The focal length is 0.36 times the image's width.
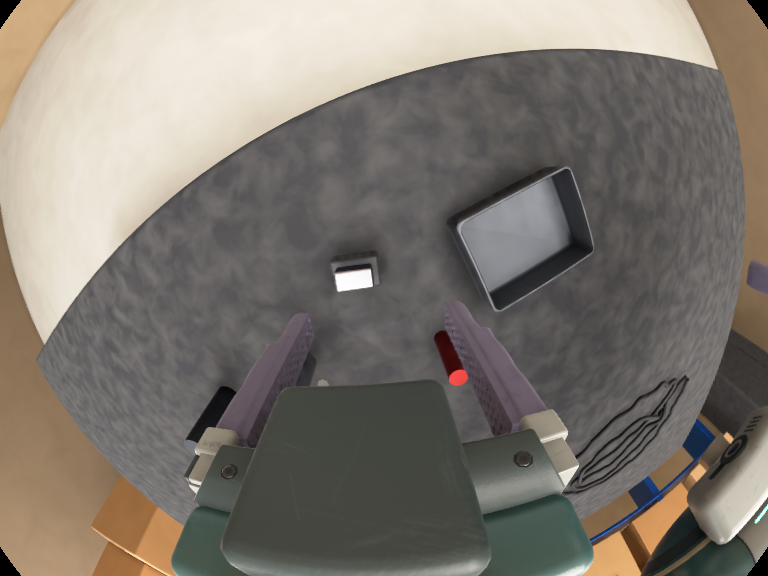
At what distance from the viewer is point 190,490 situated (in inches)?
23.56

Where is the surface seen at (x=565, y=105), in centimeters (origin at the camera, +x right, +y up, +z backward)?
(27.1, 27.2, -29.1)

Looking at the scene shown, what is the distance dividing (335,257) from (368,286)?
6.6 centimetres

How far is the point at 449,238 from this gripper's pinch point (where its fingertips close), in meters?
0.228

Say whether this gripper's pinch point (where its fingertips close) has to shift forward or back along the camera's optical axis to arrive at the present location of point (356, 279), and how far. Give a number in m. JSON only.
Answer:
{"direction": "forward", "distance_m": 0.146}

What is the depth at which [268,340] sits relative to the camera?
1.321 ft

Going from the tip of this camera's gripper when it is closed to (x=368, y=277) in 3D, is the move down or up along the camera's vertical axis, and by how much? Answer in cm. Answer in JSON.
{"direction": "up", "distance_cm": 3.1}

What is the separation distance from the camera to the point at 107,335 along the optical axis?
39.8 cm

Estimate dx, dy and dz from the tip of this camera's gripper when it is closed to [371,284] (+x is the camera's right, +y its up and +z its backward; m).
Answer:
(-0.011, 0.023, -0.148)

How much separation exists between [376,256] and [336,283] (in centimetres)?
5.9

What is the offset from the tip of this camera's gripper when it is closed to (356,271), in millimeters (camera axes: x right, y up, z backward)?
(-27, 38, -143)

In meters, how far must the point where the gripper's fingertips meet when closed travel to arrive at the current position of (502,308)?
0.229

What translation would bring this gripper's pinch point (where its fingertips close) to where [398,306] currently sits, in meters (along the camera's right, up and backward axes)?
(0.024, -0.006, -0.221)

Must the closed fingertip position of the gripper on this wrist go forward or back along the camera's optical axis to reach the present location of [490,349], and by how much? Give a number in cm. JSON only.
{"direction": "back", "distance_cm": 5.9}

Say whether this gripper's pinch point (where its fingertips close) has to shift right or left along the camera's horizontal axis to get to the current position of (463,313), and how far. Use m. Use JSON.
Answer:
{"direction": "right", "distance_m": 0.046}

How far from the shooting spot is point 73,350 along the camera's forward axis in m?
0.415

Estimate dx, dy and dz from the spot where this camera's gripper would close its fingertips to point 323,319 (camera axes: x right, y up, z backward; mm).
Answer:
(-83, -26, -225)

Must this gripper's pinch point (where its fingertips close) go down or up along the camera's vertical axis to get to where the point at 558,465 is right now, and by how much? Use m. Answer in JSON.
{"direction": "down", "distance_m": 0.027}

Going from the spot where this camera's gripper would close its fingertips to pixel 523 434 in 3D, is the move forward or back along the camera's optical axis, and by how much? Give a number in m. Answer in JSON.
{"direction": "back", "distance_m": 0.113}

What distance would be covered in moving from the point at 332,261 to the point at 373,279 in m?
0.057
